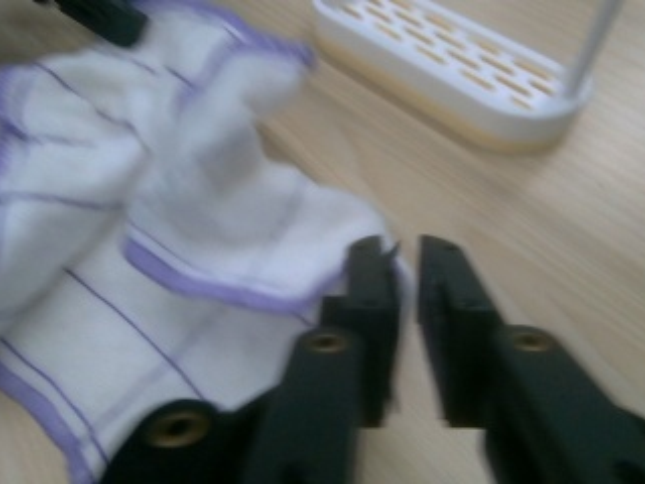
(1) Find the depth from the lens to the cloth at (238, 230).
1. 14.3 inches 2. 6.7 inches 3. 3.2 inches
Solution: 2
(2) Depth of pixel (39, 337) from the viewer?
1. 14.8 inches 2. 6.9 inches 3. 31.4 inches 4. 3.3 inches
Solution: 2
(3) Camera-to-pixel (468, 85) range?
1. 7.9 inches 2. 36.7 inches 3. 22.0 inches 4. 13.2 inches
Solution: 1
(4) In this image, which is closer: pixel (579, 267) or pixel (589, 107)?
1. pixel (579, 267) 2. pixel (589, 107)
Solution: 1
